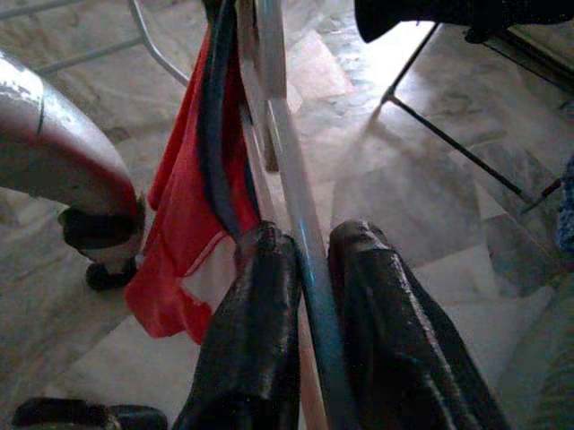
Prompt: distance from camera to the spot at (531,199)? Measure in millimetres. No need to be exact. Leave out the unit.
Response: 1009

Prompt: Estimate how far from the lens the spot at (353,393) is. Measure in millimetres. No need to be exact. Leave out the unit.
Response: 71

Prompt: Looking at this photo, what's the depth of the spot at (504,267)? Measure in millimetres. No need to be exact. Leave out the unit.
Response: 893

